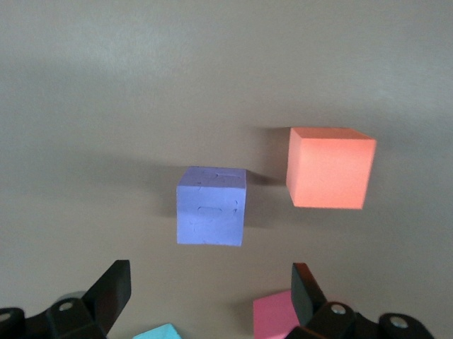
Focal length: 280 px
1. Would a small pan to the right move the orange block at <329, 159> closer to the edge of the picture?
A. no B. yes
A. no
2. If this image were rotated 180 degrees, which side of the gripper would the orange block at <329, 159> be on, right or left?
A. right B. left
B. left
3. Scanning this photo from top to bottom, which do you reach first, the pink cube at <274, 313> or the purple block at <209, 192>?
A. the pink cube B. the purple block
B. the purple block
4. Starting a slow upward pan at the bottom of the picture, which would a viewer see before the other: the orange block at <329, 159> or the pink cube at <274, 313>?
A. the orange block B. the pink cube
B. the pink cube
